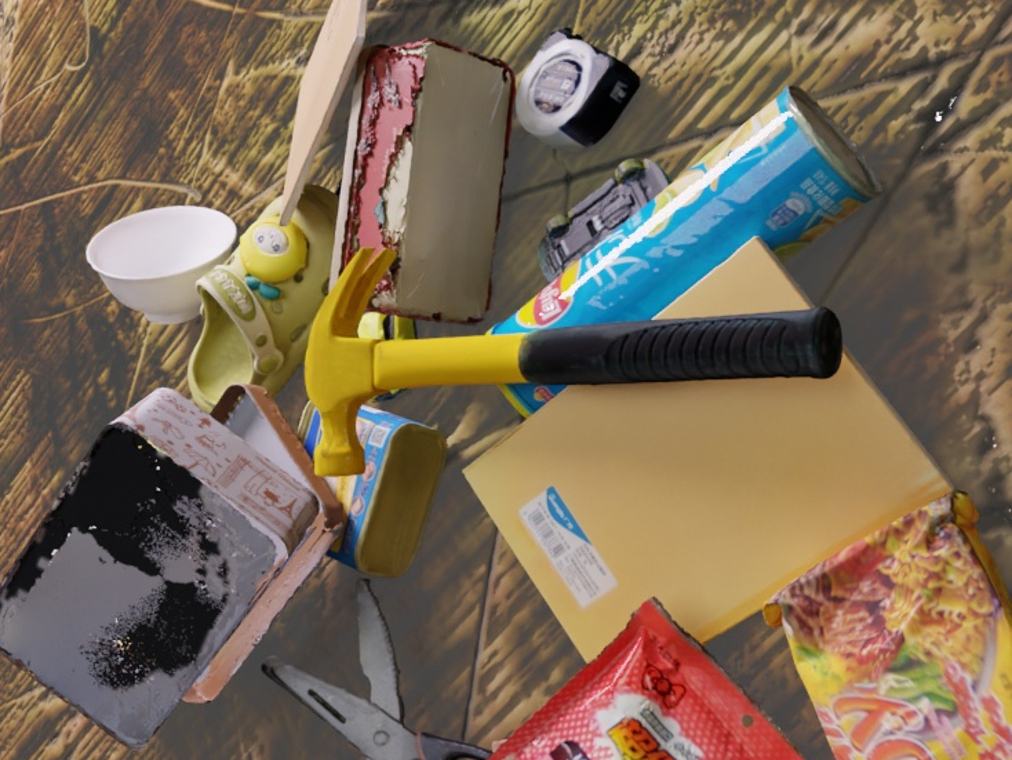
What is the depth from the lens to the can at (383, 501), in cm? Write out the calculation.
Edge pixels: (367, 405), (368, 576)
Physical size parallel to the image plane ~ 10.8 cm
Size in pixels = sqrt((368 - 367)**2 + (576 - 405)**2) = 171 px
Focal length ~ 1270 px
Distance from the camera = focal length * physical size / size in pixels = 1270 * 10.8 / 171 = 80.2 cm
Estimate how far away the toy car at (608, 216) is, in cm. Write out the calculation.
Edge pixels: (539, 263), (660, 165)
Physical size parallel to the image plane ~ 8.8 cm
Size in pixels = sqrt((660 - 539)**2 + (263 - 165)**2) = 156 px
Distance from the camera = focal length * physical size / size in pixels = 1270 * 8.8 / 156 = 71.6 cm
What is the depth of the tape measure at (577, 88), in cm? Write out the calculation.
Edge pixels: (600, 50), (540, 140)
Physical size parallel to the image plane ~ 6.6 cm
Size in pixels = sqrt((600 - 540)**2 + (140 - 50)**2) = 108 px
Distance from the camera = focal length * physical size / size in pixels = 1270 * 6.6 / 108 = 77.6 cm
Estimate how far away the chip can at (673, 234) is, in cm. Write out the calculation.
Edge pixels: (496, 332), (801, 89)
Physical size parallel to the image plane ~ 20.3 cm
Size in pixels = sqrt((801 - 496)**2 + (332 - 89)**2) = 390 px
Distance from the camera = focal length * physical size / size in pixels = 1270 * 20.3 / 390 = 66.1 cm
